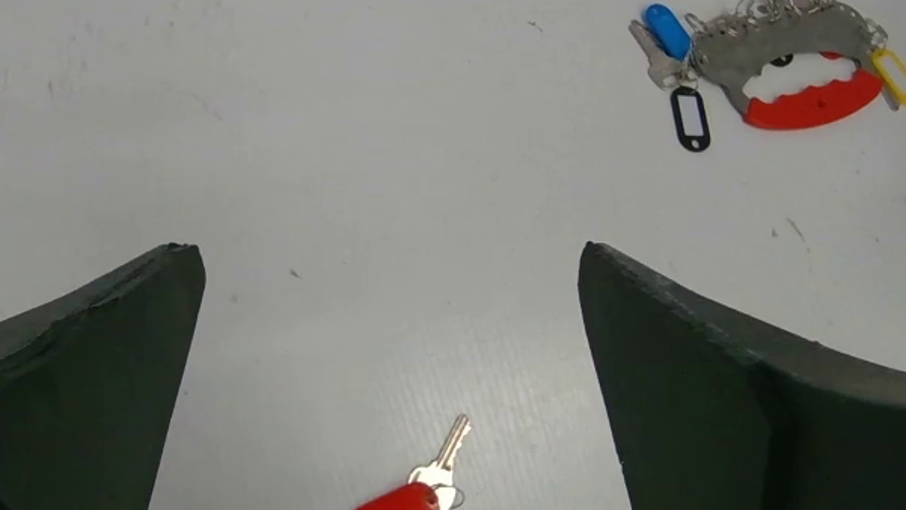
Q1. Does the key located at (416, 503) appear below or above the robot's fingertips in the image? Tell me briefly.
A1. The key located at (416, 503) appears below the robot's fingertips in the image.

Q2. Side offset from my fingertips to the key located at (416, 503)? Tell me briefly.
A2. Probably 0.5 inches right.

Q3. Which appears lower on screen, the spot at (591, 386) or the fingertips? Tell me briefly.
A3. In the image, the spot at (591, 386) appears lower than the fingertips.

